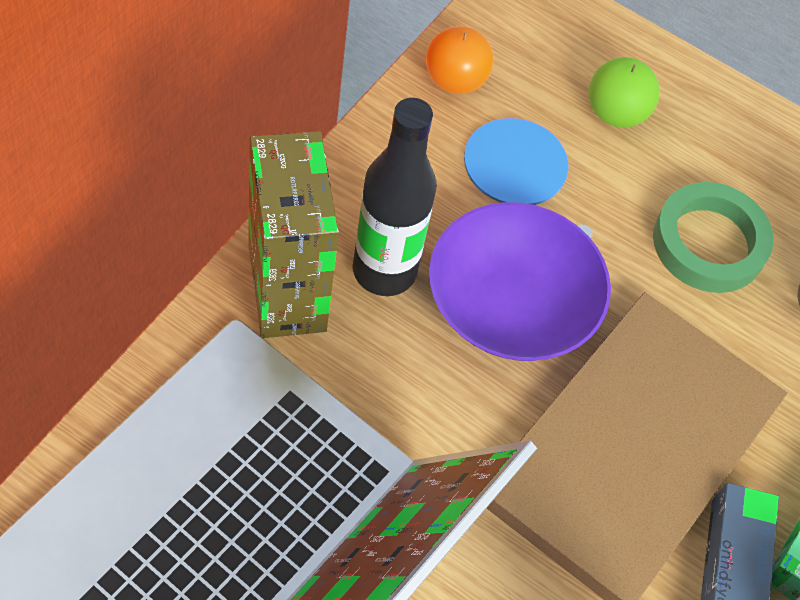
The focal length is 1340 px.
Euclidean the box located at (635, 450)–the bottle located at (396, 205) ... 0.292 m
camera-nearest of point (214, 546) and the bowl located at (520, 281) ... Point (214, 546)
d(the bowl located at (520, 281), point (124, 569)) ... 0.438 m
